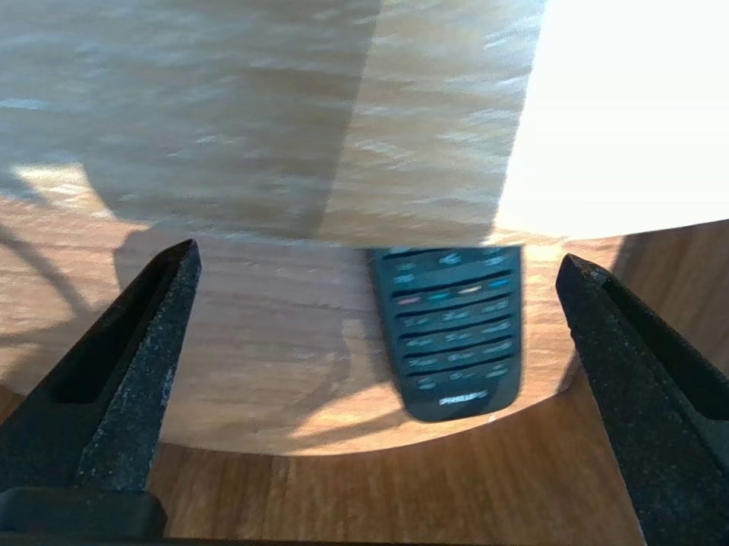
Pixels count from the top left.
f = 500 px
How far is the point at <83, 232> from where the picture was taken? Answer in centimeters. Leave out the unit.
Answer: 16
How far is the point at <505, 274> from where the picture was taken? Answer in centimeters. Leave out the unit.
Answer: 16
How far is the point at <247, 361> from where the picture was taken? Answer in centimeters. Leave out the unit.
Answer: 19
